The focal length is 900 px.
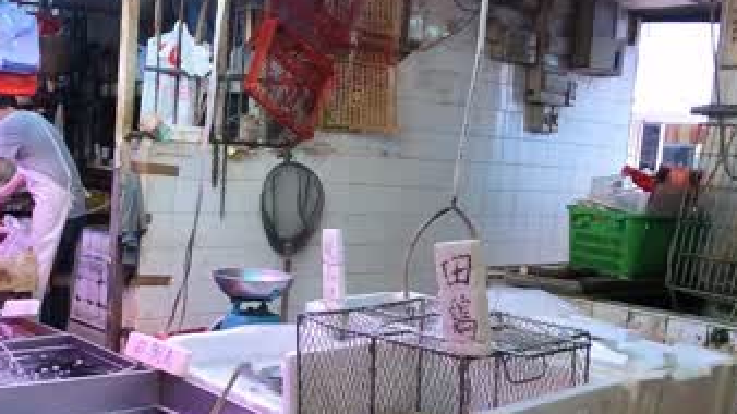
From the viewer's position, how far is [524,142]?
6.88 meters

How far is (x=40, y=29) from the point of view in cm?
645

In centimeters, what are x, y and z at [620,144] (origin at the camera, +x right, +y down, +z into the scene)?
(201, -49, 774)

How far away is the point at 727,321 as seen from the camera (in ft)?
14.7

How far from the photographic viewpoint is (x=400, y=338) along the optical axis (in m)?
2.12

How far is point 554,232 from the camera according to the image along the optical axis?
7.43m

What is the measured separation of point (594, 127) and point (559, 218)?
2.47ft

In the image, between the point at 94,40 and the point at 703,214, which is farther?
the point at 94,40

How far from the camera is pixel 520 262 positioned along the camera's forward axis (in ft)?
23.3

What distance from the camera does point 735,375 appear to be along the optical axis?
2.58m

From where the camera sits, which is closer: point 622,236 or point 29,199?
point 622,236

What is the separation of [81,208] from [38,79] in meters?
1.06

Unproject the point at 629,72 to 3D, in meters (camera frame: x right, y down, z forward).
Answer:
(2.01, -1.03, 7.53)

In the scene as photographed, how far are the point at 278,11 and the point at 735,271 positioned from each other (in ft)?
8.88

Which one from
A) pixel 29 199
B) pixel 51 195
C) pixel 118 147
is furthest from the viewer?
pixel 29 199

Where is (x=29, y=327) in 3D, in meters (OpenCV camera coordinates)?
(-1.15, 0.41, 2.93)

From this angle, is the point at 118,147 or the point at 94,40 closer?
the point at 118,147

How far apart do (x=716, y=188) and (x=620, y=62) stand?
2.31 meters

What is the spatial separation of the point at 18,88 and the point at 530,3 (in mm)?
3539

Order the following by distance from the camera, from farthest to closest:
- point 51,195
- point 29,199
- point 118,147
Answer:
point 29,199 > point 51,195 > point 118,147

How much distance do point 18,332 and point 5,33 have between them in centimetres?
327

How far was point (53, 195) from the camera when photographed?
18.6ft

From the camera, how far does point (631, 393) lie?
83.9 inches
